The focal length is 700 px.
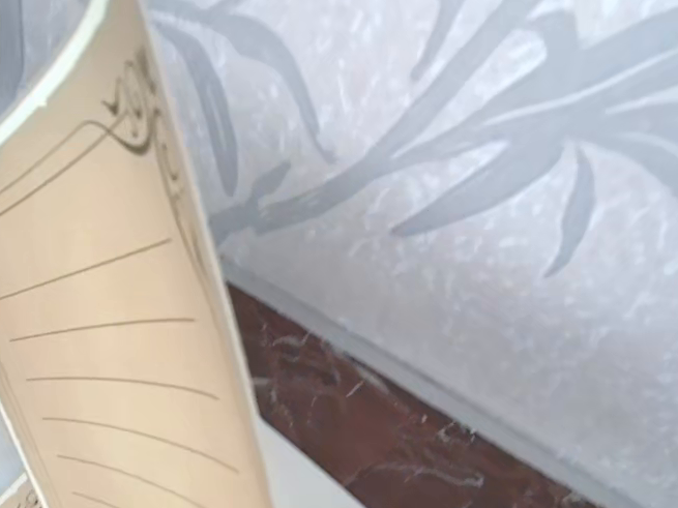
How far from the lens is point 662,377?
530mm

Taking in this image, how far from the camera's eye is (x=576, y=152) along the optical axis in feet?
1.514

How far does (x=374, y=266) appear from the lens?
1.847ft

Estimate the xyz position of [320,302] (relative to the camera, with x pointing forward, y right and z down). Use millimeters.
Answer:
(600, -18, 42)

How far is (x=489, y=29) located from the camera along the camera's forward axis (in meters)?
0.440

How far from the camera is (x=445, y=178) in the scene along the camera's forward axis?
0.502 meters

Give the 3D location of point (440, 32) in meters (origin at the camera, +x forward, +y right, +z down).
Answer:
(0.450, 0.061, -0.125)

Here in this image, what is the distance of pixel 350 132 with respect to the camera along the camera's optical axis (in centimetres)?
50.8

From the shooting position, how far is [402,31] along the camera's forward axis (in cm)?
45.7

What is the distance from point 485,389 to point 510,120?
22.7cm

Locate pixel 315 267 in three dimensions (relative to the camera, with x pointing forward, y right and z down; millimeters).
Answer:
(582, -21, 13)

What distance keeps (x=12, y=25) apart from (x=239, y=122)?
0.638 feet

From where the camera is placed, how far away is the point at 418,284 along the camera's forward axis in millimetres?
559

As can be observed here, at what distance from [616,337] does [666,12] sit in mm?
219

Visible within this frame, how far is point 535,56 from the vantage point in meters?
0.438

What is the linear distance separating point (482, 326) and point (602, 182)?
145mm
